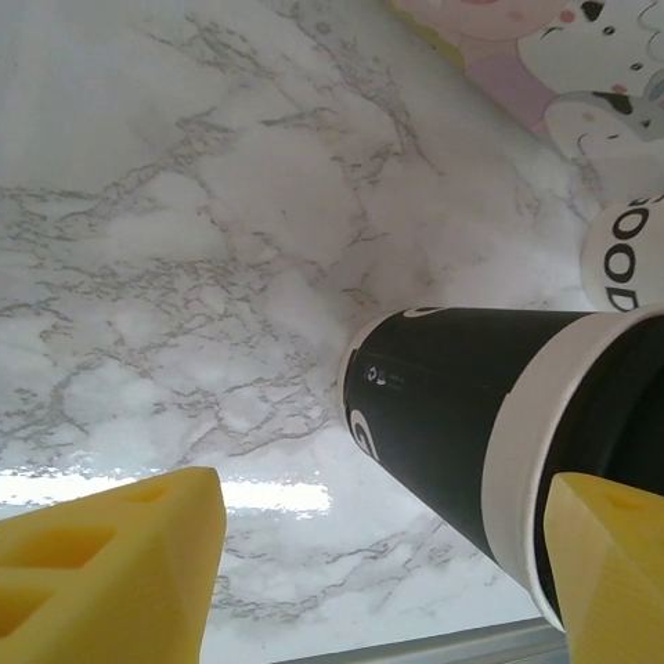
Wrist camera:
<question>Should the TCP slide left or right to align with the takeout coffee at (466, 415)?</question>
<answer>Right</answer>
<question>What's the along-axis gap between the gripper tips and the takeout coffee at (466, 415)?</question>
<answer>About 4.2 centimeters</answer>
